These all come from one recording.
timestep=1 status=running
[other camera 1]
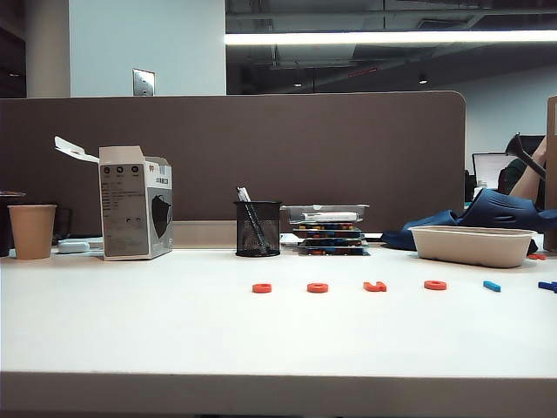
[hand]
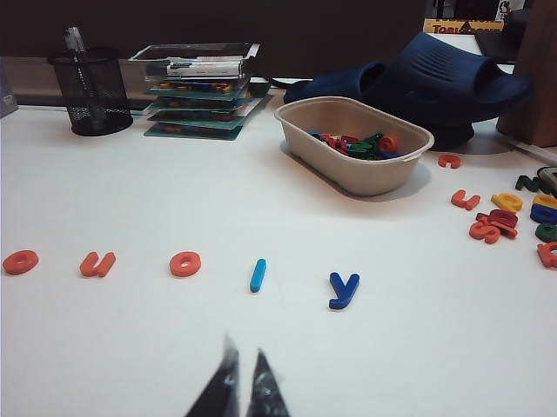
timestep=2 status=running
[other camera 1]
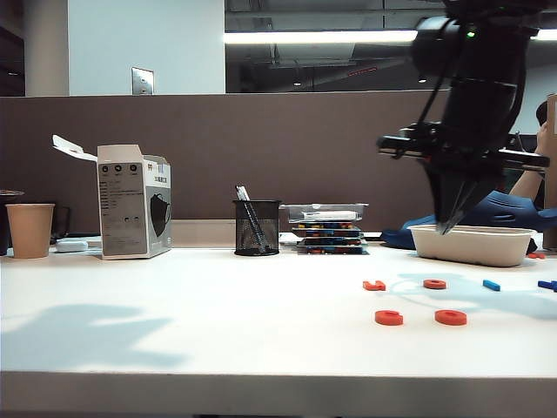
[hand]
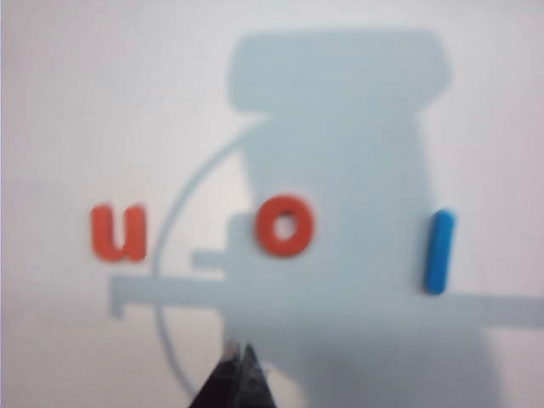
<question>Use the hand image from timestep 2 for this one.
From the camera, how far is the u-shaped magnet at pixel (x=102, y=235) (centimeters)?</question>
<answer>approx. 16.6 cm</answer>
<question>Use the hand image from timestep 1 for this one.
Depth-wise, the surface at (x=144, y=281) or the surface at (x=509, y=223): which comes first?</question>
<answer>the surface at (x=144, y=281)</answer>
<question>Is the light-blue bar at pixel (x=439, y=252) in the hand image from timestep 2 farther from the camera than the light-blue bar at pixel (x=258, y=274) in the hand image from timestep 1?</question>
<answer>no</answer>
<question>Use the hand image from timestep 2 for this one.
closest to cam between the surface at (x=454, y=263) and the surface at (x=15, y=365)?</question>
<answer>the surface at (x=454, y=263)</answer>
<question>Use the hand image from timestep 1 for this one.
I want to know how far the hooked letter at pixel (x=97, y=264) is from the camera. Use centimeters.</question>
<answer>approx. 32.4 cm</answer>
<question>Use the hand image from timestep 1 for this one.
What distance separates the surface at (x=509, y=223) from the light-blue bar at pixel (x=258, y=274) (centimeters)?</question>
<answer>approx. 23.0 cm</answer>
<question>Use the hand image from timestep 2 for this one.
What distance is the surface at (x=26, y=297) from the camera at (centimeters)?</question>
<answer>approx. 17.9 cm</answer>
